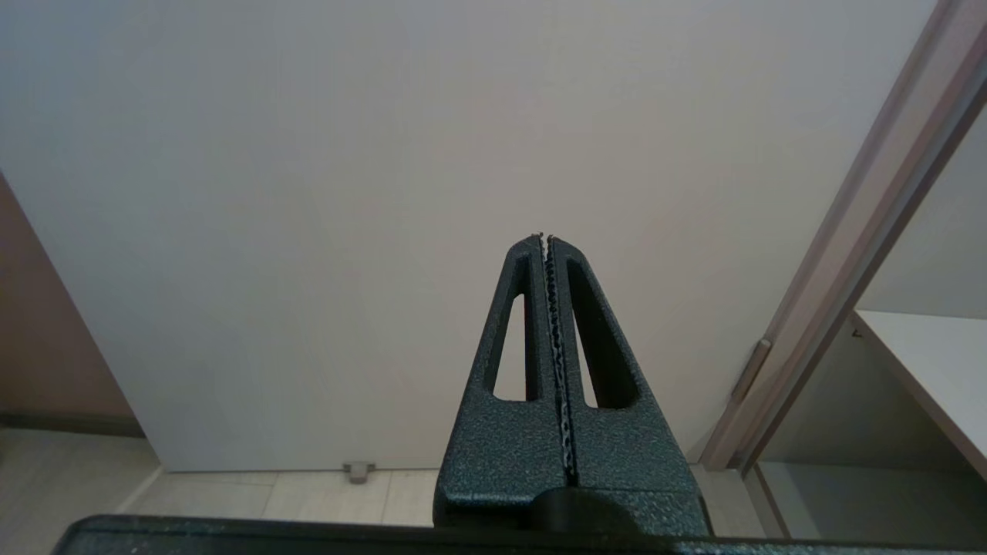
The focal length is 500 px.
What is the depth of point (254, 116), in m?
0.497
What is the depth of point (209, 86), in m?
0.479
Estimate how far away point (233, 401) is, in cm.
75.4
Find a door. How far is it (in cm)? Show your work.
Pixel: (308, 193)
Edge pixels: (37, 235), (813, 235)
Size in the image = 813 - 37 = 776 px
Real size ≈ 91.6 cm
Distance from the camera = focal length × real size / size in the image = 500 × 91.6 / 776 = 59.0 cm
